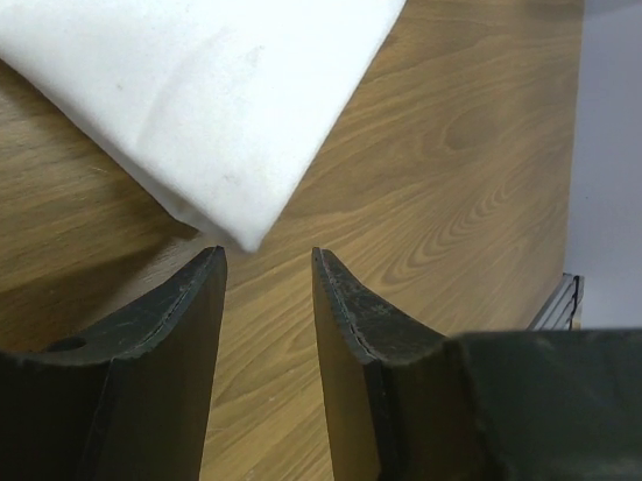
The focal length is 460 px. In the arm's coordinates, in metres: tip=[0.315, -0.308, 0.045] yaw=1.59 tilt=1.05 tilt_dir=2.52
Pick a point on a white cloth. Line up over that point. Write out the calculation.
White cloth: pixel (206, 49)
Going straight down, the gripper lands at: (256, 254)
Gap right in the picture ≈ -0.012 m
Gap up in the picture ≈ 0.066 m
Picture right, in the arm's axes = (cos(yaw), sin(yaw)) = (cos(1.59), sin(1.59)) = (-0.019, 1.000)
Picture up, in the arm's axes = (-sin(yaw), cos(yaw)) = (-1.000, -0.019)
Move = gap right · picture right + gap up · picture up = -0.012 · (-0.019, 1.000) + 0.066 · (-1.000, -0.019) = (-0.066, -0.013) m
Goal = tip + move = (0.315, -0.308) + (-0.066, -0.013) = (0.249, -0.321) m
Distance to move = √((-0.066)² + (-0.013)²) = 0.067 m
Lined up to begin with (within 0.02 m)? 0.067 ≥ 0.02, so no
